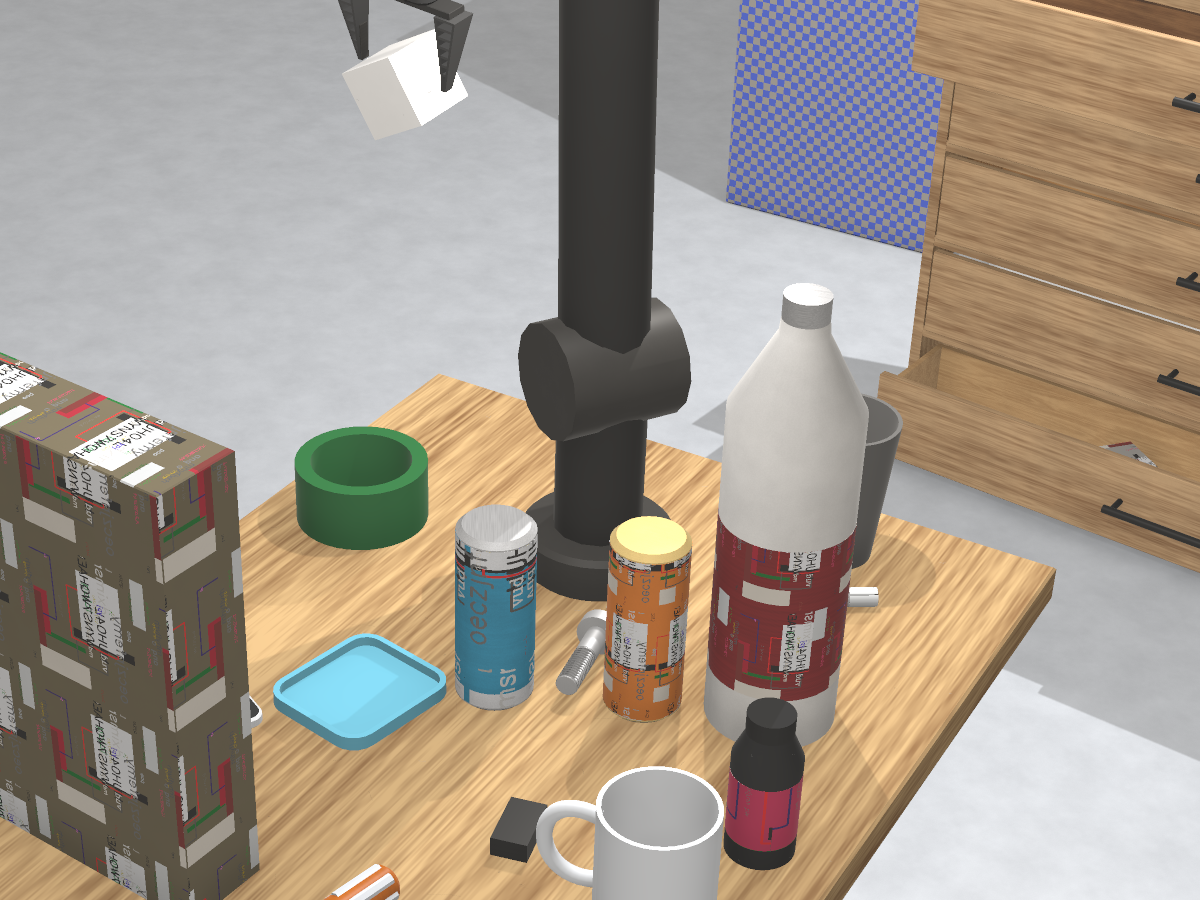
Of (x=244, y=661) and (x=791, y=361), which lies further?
(x=791, y=361)

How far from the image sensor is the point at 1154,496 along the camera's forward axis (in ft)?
8.841

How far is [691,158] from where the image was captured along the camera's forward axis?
12.510 ft

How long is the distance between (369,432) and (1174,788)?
114.2cm

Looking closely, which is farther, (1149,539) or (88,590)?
(1149,539)

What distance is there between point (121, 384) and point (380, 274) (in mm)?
501

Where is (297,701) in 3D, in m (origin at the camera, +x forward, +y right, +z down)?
(1.432, -0.201, 0.167)

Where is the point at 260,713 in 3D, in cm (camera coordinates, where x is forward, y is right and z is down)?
(141.3, -22.2, 17.3)

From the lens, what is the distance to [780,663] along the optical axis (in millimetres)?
1375

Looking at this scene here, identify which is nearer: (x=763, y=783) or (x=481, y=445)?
(x=763, y=783)

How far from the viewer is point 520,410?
1782mm

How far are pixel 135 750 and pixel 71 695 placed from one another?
51 millimetres

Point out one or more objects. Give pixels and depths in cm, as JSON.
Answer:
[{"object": "block", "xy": [402, 86], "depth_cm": 166.4}, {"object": "bottle", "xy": [786, 524], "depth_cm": 132.1}]

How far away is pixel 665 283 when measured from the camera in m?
3.383

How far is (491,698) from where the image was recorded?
4.678 feet

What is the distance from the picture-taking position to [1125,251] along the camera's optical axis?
8.907ft

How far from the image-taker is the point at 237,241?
3.458 metres

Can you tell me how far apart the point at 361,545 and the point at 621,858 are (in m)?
0.458
